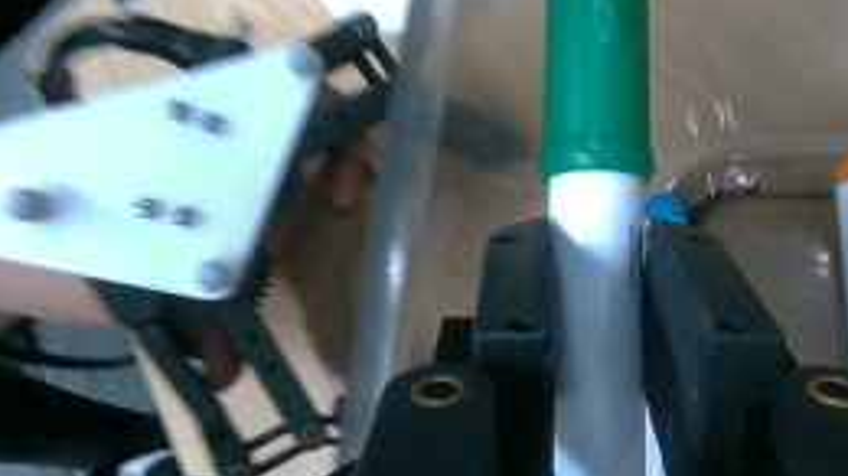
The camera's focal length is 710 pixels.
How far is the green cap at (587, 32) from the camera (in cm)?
10.5
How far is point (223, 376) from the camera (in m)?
0.203
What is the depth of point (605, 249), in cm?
9.7
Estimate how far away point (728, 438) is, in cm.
7.6
